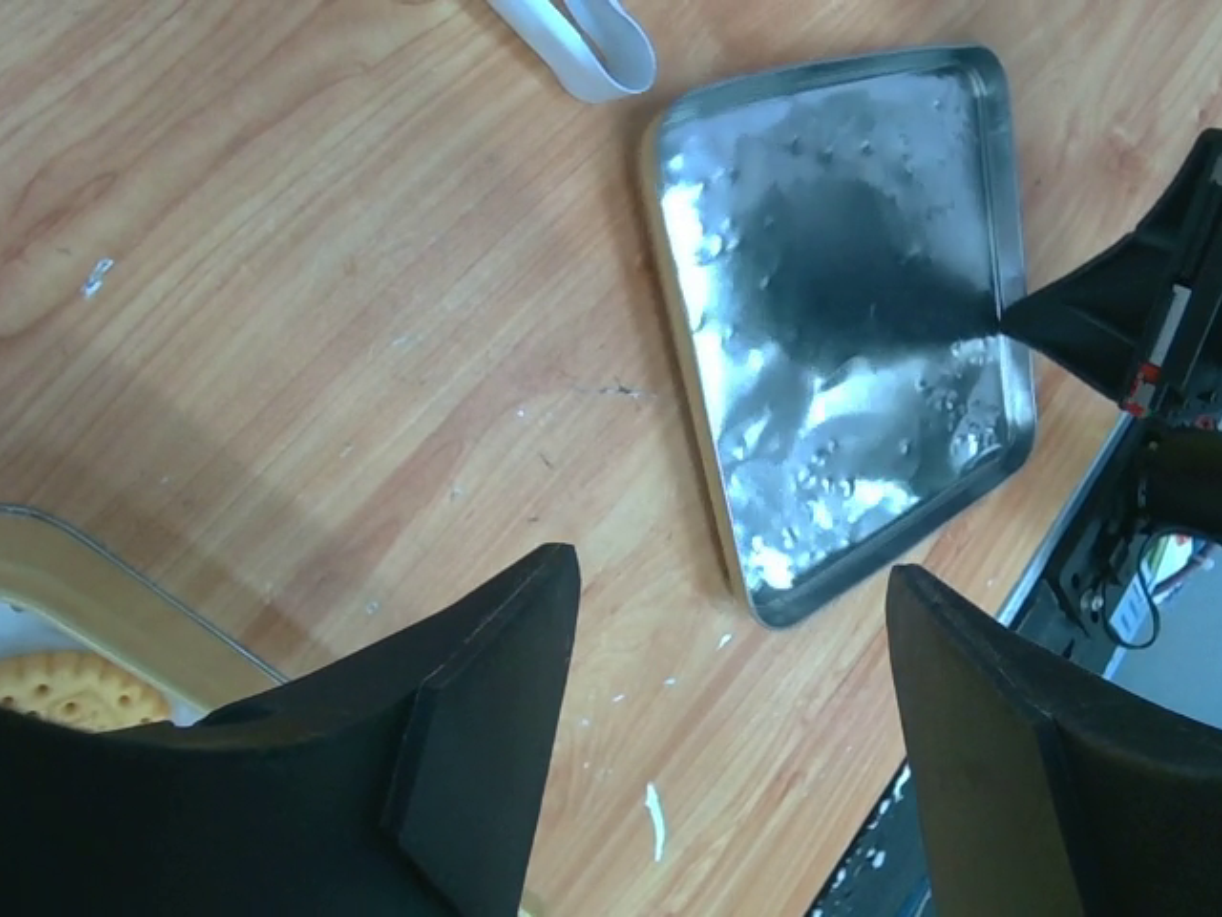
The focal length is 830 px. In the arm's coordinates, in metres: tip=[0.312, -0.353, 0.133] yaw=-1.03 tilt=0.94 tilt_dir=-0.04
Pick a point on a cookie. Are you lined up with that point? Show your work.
Cookie: at (73, 688)
Going straight down, the gripper lands at: (491, 482)
Error right in the picture ≈ -0.101 m
Error up in the picture ≈ -0.035 m
Picture right, in the arm's axes = (cos(yaw), sin(yaw)) = (cos(-1.03), sin(-1.03)) = (0.515, -0.857)
Picture up, in the arm's axes = (-sin(yaw), cos(yaw)) = (0.857, 0.515)
Move = error right × picture right + error up × picture up = -0.101 × (0.515, -0.857) + (-0.035) × (0.857, 0.515) = (-0.082, 0.069) m
New position = tip + move = (0.312, -0.353) + (-0.082, 0.069) = (0.230, -0.284) m
Length of the move = √((-0.082)² + 0.069²) = 0.107 m
Lined up (within 0.02 m)? 0.107 ≥ 0.02, so no
